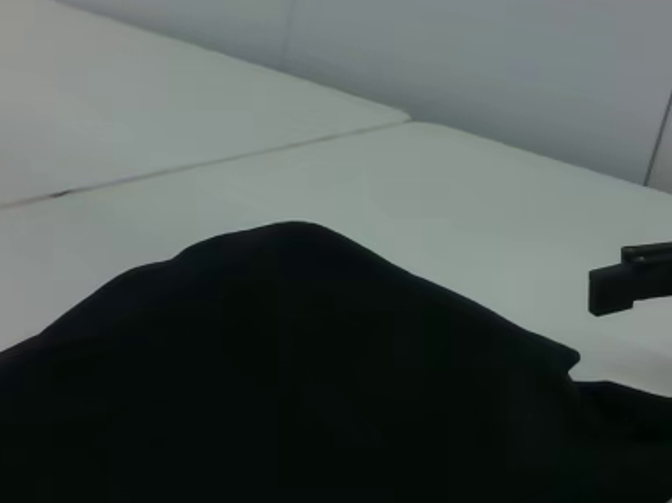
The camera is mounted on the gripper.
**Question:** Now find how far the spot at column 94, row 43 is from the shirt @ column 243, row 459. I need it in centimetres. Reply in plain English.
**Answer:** The straight-line distance between the shirt @ column 243, row 459 and the spot at column 94, row 43 is 67.3 cm.

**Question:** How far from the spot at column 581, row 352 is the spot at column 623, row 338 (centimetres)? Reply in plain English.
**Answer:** In the real scene, the spot at column 623, row 338 and the spot at column 581, row 352 are separated by 3.8 cm, point to point.

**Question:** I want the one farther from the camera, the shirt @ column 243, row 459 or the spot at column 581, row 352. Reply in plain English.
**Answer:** Out of the shirt @ column 243, row 459 and the spot at column 581, row 352, the one further from the camera is the spot at column 581, row 352.

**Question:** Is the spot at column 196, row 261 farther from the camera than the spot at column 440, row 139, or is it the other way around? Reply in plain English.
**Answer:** For the spot at column 196, row 261 versus the spot at column 440, row 139, the deeper object is the spot at column 440, row 139.

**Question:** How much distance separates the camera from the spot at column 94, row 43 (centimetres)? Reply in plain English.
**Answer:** The camera is separated from the spot at column 94, row 43 by 95.7 cm.

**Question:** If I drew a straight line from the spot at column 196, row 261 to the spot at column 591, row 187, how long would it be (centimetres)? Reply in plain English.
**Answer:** Between the spot at column 196, row 261 and the spot at column 591, row 187, the distance is 42.0 cm.

